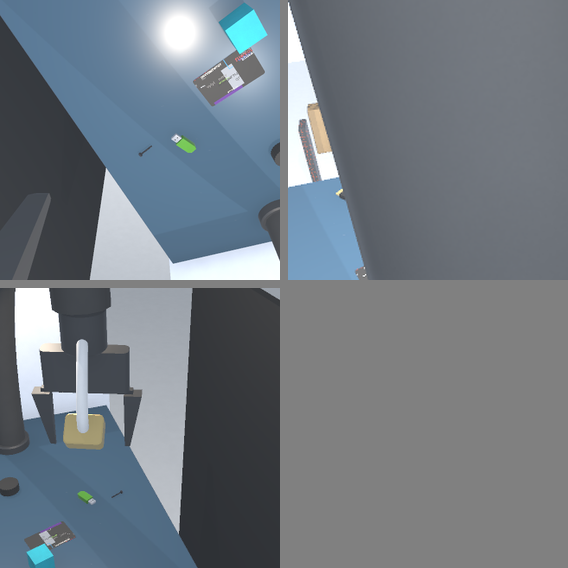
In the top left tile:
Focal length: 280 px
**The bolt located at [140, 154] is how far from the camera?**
47 cm

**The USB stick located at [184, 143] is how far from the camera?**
45 cm

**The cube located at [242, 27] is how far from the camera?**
32 cm

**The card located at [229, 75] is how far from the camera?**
39 cm

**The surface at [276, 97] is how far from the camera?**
41 cm

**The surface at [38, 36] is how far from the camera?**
36 cm

